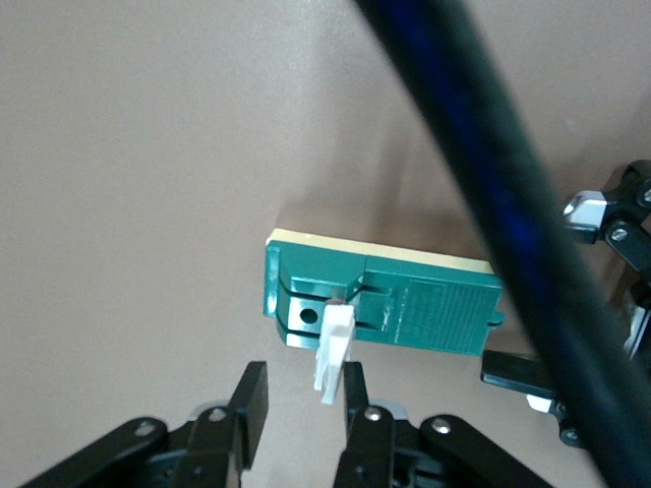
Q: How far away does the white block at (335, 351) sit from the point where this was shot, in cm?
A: 16.5cm
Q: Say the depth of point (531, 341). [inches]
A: 8.7in
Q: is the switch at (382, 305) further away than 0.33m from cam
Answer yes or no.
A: no
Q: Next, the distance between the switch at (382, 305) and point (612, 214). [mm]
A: 103mm
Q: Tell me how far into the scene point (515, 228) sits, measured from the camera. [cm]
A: 18.3cm
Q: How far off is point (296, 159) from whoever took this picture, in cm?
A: 20.4cm
